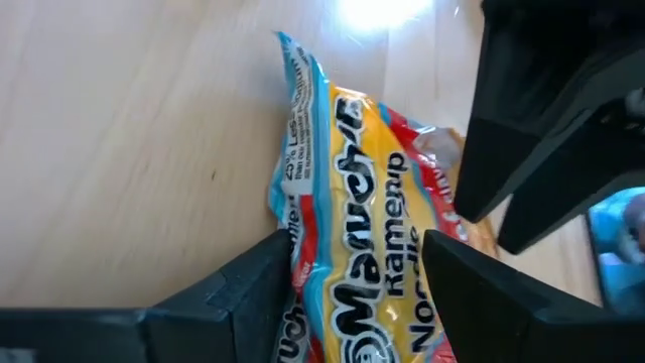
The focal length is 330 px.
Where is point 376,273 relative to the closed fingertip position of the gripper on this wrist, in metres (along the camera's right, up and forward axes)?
(0.005, -0.008, -0.010)

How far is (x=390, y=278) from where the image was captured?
0.332 feet

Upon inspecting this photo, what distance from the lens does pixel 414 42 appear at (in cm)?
20.8

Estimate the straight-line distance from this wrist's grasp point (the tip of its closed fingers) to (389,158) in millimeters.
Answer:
31

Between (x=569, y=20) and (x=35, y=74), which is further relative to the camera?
(x=569, y=20)

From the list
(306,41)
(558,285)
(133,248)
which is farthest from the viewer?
(558,285)

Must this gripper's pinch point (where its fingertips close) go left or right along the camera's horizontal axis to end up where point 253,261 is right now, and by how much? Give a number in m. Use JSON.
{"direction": "left", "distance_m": 0.028}

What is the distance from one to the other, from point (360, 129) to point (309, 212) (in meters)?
0.03

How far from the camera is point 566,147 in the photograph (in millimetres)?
152

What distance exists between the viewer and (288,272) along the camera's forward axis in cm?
9.7

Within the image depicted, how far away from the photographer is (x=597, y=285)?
34.0cm

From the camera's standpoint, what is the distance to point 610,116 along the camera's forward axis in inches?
5.72

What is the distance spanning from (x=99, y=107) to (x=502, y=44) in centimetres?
13.0

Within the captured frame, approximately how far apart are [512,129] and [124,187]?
0.12 m

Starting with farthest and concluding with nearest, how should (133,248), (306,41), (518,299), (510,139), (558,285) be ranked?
(558,285) > (306,41) > (510,139) > (133,248) > (518,299)

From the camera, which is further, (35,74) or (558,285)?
(558,285)

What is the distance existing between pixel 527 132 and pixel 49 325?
0.12 metres

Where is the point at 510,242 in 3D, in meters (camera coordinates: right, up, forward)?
(0.085, -0.026, 0.149)

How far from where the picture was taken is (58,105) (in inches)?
3.14

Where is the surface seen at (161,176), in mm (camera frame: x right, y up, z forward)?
(-46, 2, 92)

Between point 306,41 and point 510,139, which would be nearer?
point 510,139

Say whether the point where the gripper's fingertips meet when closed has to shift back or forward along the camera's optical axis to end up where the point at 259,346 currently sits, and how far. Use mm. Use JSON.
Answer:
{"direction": "back", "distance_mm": 35}

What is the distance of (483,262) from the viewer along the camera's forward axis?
0.08m

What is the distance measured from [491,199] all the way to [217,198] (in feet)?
0.30

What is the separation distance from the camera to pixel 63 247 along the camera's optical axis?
75 mm

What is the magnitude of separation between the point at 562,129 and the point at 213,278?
0.12 m

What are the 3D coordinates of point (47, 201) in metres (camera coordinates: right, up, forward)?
(-0.064, -0.004, 0.075)
